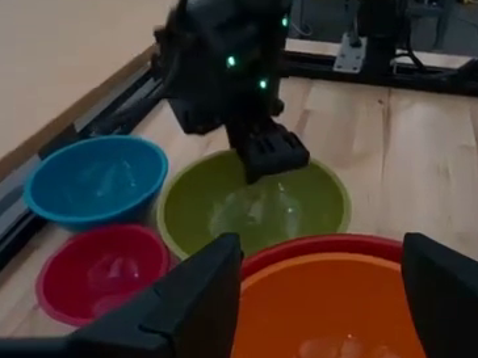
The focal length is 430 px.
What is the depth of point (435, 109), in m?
0.727
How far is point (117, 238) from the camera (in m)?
0.436
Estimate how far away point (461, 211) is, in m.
0.533
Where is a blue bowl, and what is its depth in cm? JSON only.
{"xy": [92, 188], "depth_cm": 51.2}
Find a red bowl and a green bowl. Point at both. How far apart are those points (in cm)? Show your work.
Red bowl: pixel (112, 260), depth ≈ 43.7 cm
Green bowl: pixel (293, 205), depth ≈ 47.1 cm
Difference across the image ≈ 19.5 cm
Depth difference = 47.1 - 43.7 = 3.4 cm
Distance = √(difference across the image² + depth difference²) = √(19.5² + 3.4²) = 19.8 cm
